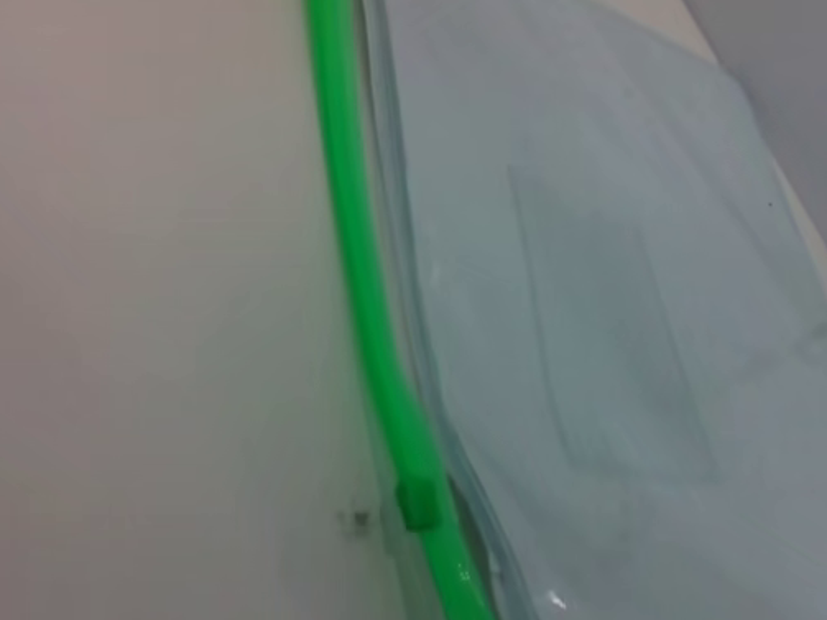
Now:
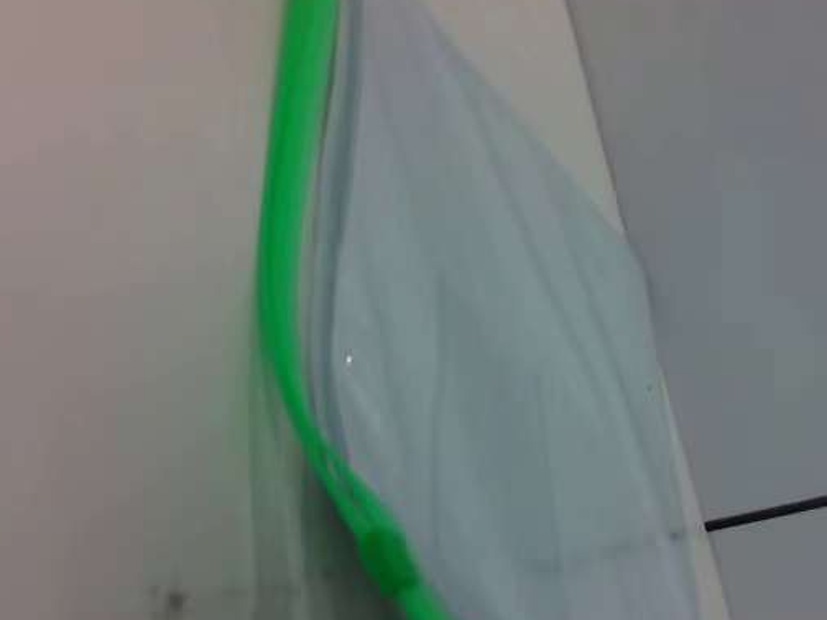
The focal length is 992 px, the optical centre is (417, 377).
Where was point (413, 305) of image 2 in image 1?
[497, 203]
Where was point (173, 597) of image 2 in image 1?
[358, 517]
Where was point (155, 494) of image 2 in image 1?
[319, 441]
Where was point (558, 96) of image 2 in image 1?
out of view
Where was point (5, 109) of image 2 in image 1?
[104, 171]
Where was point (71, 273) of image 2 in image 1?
[198, 287]
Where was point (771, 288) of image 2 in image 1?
out of view
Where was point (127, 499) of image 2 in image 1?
[299, 452]
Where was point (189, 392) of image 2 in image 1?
[322, 350]
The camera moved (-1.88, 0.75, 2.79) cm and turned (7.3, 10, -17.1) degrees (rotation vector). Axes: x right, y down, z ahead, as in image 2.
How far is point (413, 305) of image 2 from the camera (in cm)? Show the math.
In image 1: (497, 203)
Lens distortion: small
With the camera's turn undone = (497, 203) rotated by (-7.3, -10, 17.1) degrees = (354, 335)
Disparity in x = 354 - 413 = -59 px
Pixels from centre = 354 - 417 = -63 px
Depth = (focal length * move right - pixels from centre * move ahead) / disparity = (992 * (-1.88) - (-63) * 2.79) / (-59) = (-1864.96 - (-175.77)) / (-59) = -1689.19 / (-59) = 28.6 cm
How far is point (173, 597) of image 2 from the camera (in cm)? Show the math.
In image 1: (358, 517)
Lens distortion: small
With the camera's turn undone = (358, 517) rotated by (-7.3, -10, 17.1) degrees = (118, 602)
Disparity in x = 118 - 173 = -55 px
Pixels from centre = 118 - 417 = -299 px
Depth = (focal length * move right - pixels from centre * move ahead) / disparity = (992 * (-1.88) - (-299) * 2.79) / (-55) = (-1864.96 - (-834.21)) / (-55) = -1030.75 / (-55) = 18.7 cm
